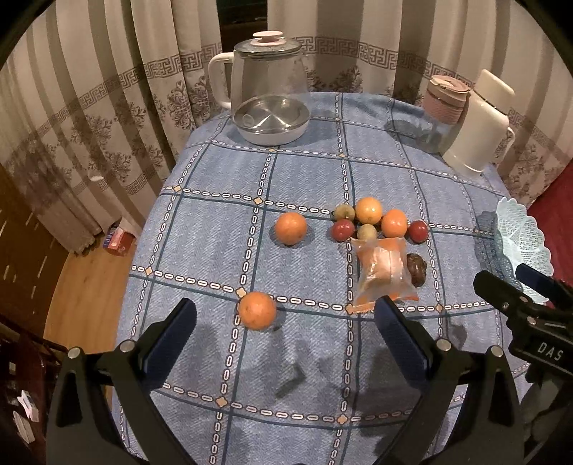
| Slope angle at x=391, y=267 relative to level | 19° |
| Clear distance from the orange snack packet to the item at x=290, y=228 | 5.5 cm |
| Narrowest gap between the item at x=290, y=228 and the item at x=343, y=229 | 3.5 cm |
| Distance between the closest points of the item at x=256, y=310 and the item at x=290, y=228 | 6.9 cm |
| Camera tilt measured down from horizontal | 59° |
